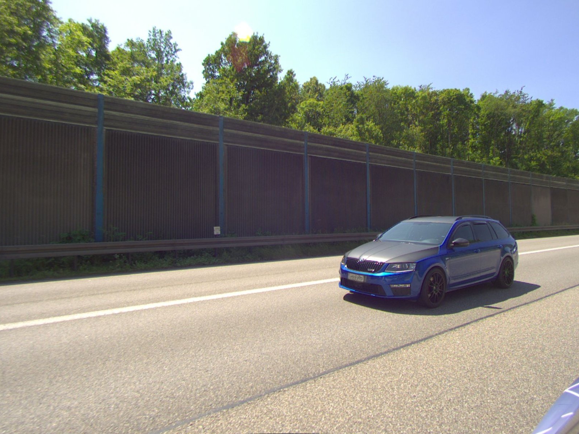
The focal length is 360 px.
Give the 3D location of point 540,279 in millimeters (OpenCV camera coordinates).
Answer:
(5791, 1377, 8339)

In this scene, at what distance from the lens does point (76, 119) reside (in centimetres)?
1050

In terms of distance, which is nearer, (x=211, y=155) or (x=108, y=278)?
(x=108, y=278)

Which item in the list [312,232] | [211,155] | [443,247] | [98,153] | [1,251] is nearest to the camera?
[443,247]

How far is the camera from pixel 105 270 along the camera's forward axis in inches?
364

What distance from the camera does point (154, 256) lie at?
11014 millimetres

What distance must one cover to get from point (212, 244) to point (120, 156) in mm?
3889

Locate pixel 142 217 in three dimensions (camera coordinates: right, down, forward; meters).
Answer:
(-4.69, 0.02, 11.47)

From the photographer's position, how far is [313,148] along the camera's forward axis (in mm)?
15905

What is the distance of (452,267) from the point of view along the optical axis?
6.11 meters

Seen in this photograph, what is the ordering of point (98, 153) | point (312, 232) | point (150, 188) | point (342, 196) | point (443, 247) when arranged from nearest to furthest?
point (443, 247) < point (98, 153) < point (150, 188) < point (312, 232) < point (342, 196)

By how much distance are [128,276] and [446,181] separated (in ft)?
63.0

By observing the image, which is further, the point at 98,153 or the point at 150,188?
the point at 150,188

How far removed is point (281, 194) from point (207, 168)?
3310mm

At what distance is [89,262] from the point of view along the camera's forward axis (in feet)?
31.6

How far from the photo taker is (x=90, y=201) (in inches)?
419

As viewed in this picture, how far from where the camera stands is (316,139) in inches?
630

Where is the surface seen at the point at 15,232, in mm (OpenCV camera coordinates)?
(-7306, 389, 9555)

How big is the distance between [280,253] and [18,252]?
24.1ft

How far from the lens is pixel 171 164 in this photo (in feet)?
39.6

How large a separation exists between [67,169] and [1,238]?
2.37m

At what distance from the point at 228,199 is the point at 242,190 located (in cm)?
71
